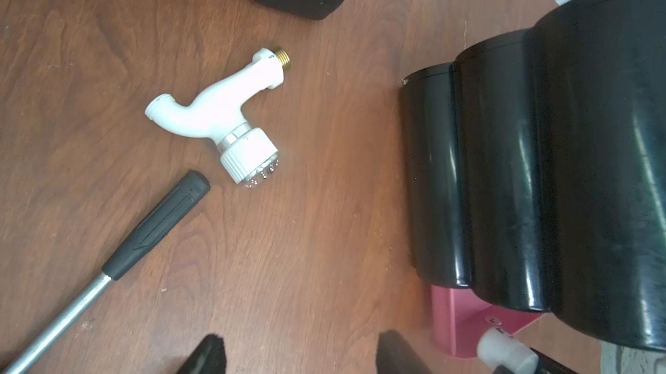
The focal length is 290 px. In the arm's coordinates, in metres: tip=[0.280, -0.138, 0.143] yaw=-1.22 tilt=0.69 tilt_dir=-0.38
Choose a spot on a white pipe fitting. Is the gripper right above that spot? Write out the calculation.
White pipe fitting: pixel (225, 111)
Going straight down, the gripper lands at: (218, 255)
Offset right in the picture ~ 0.000 m
Offset up in the picture ~ 0.097 m
Picture right, in the arm's axes = (cos(yaw), sin(yaw)) = (cos(-1.22), sin(-1.22)) = (0.344, -0.939)
Picture up, in the arm's axes = (-sin(yaw), cos(yaw)) = (0.939, 0.344)
Move = offset right * picture right + offset up * picture up = 0.000 * (0.344, -0.939) + 0.097 * (0.939, 0.344) = (0.091, 0.033) m
New position = tip + move = (0.280, -0.138) + (0.091, 0.033) = (0.371, -0.105) m
Distance to move = sqrt(0.091**2 + 0.033**2) = 0.097 m
Lined up (within 0.02 m)? 0.097 >= 0.02, so no
